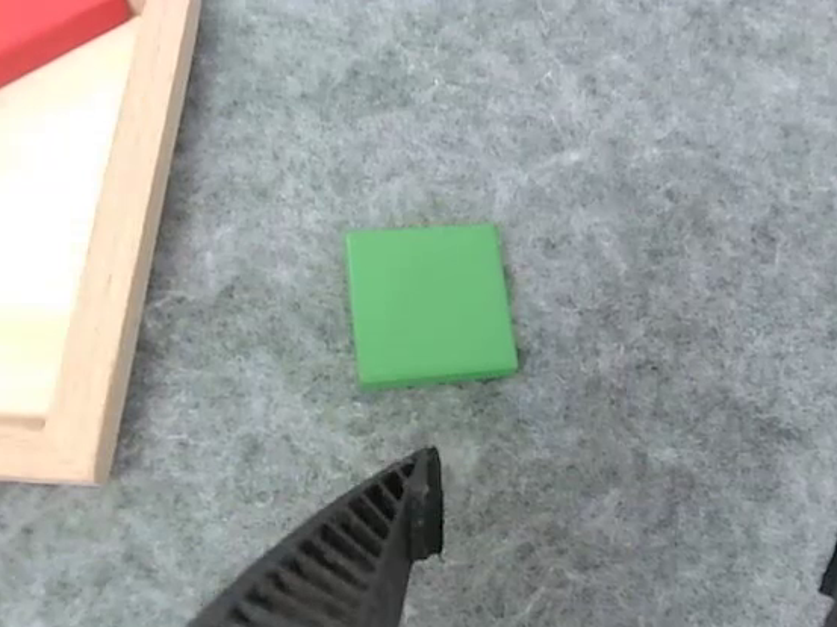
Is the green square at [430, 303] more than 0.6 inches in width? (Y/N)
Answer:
Y
